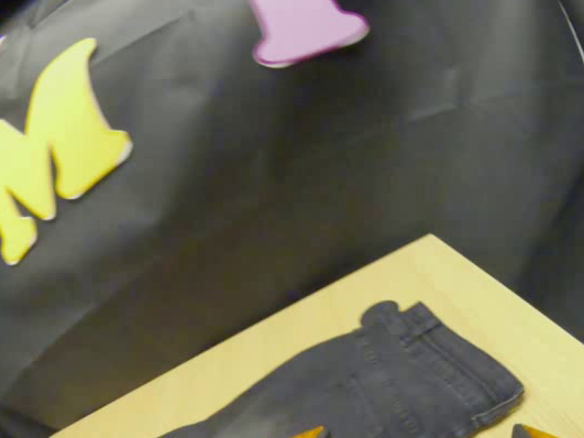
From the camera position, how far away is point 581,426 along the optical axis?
0.121 m

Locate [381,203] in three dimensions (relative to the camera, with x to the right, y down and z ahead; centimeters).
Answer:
(13.8, -3.0, 54.7)

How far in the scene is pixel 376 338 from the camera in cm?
33.4

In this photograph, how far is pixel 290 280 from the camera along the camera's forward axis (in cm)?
57.0

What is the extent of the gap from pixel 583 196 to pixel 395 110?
1.312 ft

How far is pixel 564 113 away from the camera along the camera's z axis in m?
0.463

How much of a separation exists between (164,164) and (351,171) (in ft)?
0.915

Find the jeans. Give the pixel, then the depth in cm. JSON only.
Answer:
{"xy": [373, 403], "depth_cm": 24.7}

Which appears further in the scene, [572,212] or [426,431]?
[572,212]

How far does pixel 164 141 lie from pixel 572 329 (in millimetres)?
972

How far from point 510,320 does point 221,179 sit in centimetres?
41.9

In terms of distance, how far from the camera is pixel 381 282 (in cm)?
47.4

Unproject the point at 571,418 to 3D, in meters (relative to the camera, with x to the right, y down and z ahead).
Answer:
(0.162, 0.135, 0.131)

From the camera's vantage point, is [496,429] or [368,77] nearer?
[496,429]

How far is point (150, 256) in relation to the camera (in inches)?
20.59

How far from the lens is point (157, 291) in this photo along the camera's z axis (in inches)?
21.33

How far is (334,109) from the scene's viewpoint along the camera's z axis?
498 mm

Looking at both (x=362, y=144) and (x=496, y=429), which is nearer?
(x=496, y=429)
